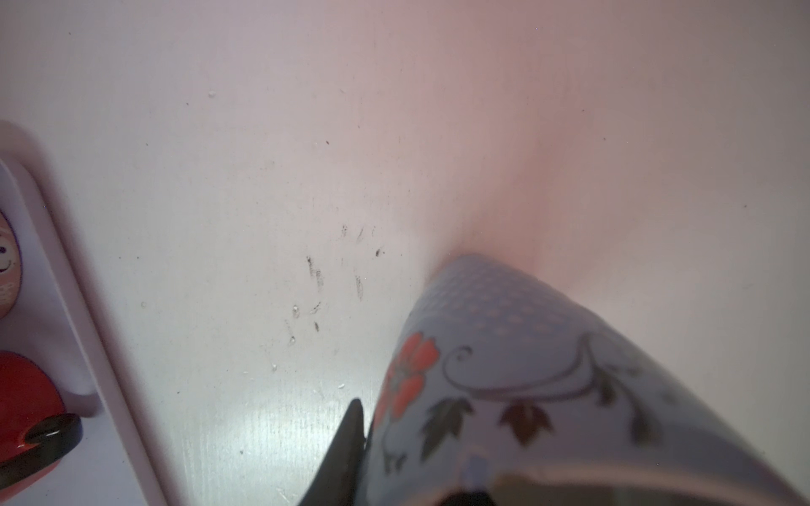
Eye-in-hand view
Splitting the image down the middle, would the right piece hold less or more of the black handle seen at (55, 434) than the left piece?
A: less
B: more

A

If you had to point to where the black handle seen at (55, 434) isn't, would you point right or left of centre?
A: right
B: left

A

